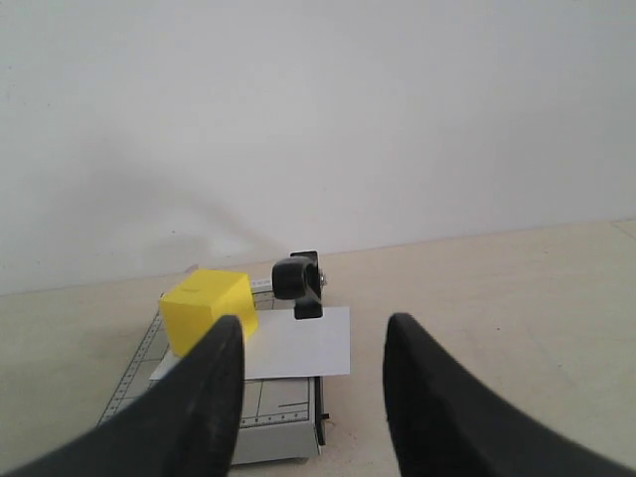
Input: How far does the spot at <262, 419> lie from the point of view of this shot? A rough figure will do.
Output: 15 inches
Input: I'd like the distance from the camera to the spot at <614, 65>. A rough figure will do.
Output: 24 inches
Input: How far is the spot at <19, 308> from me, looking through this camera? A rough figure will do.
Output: 27 inches
